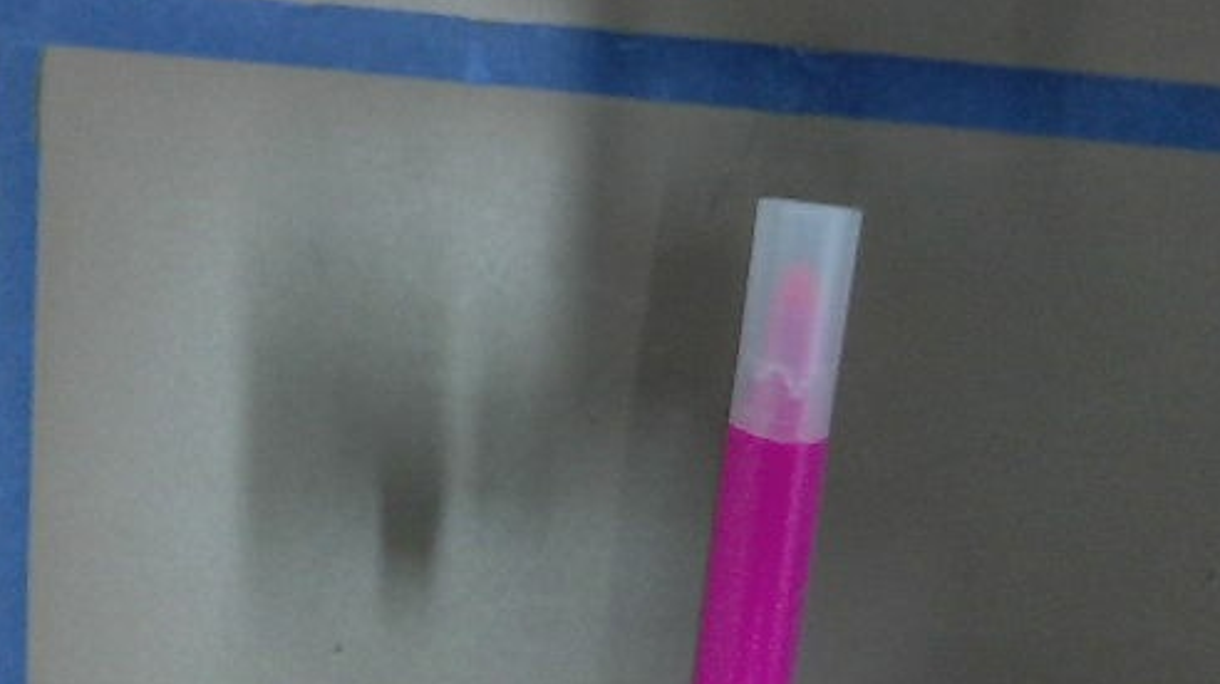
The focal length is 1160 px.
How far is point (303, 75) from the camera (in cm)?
17.9
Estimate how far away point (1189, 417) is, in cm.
18.6
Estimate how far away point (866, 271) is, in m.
0.18
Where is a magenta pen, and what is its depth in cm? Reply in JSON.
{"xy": [760, 665], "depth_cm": 18.8}
